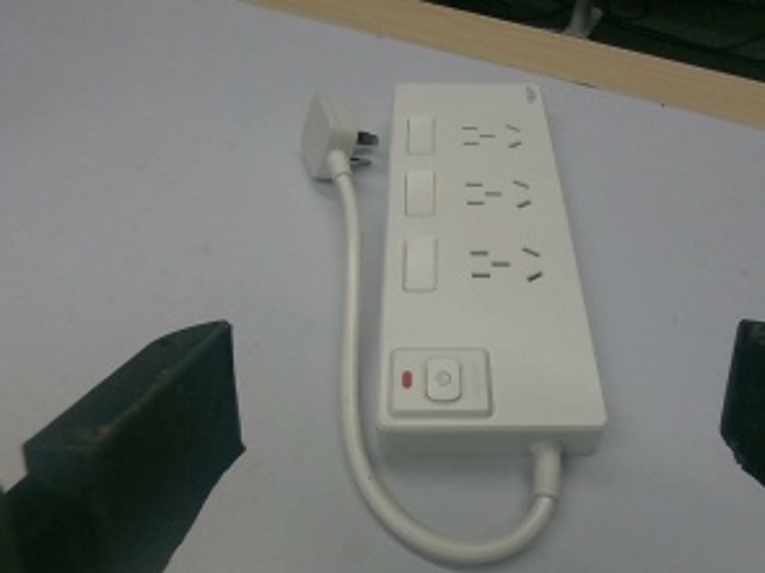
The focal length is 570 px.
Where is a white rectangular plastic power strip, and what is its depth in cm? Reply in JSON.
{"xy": [491, 377], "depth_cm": 21.5}
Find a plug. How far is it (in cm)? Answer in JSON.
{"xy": [330, 133], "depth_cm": 28.7}
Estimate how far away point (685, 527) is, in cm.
20.7
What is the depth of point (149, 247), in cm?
28.4
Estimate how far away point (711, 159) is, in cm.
32.4
